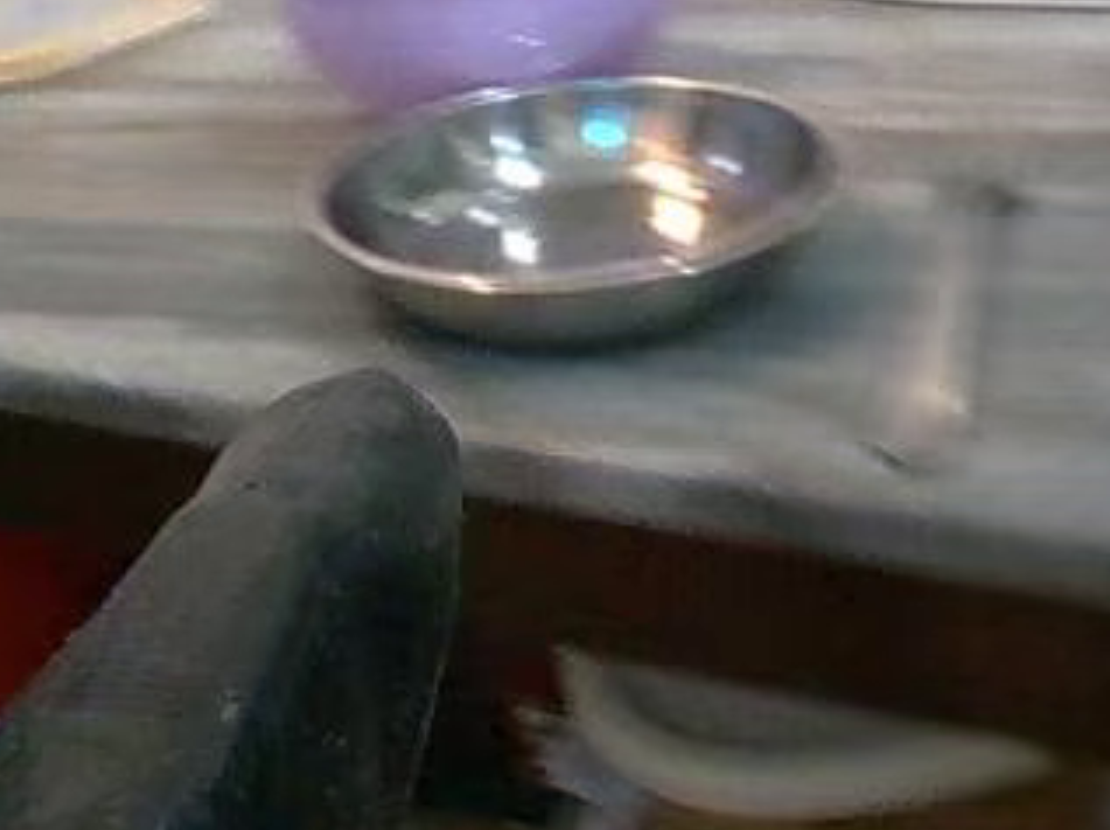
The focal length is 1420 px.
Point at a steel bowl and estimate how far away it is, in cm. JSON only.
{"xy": [579, 197], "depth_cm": 39.2}
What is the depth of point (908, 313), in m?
0.337
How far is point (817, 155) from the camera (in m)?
0.362
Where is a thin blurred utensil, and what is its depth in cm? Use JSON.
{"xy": [943, 334], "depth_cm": 32.8}
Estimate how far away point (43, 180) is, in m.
0.456
